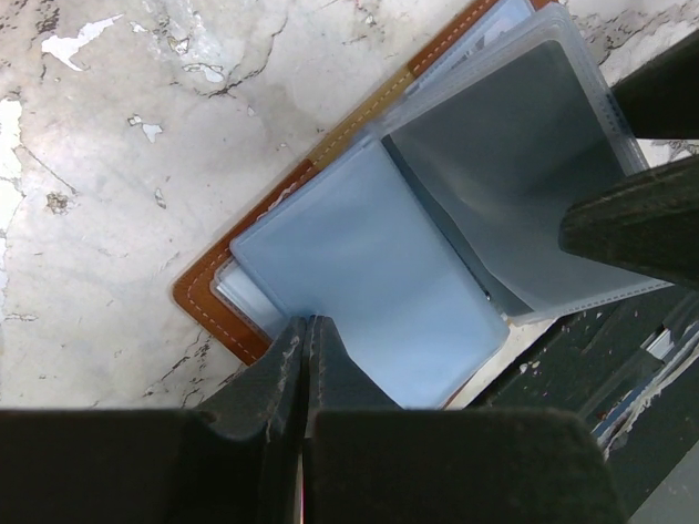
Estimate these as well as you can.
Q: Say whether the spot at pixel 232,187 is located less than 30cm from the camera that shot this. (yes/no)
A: Yes.
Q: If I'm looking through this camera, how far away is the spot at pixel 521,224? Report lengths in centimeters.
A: About 15cm.
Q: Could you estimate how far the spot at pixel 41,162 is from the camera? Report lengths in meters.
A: About 0.12m.
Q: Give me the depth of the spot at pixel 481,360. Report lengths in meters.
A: About 0.18m.
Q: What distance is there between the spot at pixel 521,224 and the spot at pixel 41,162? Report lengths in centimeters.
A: About 14cm.
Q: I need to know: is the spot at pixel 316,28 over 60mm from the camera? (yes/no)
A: Yes.
